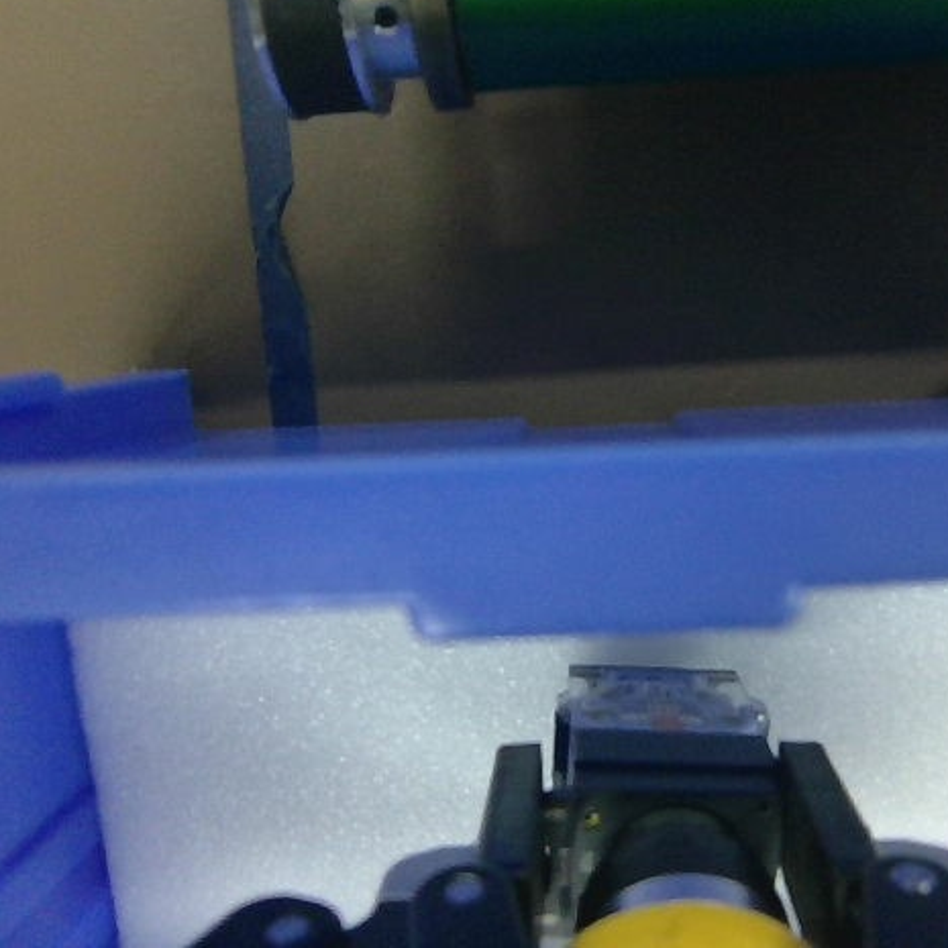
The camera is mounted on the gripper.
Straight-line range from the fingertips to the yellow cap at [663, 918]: 4.7 centimetres.
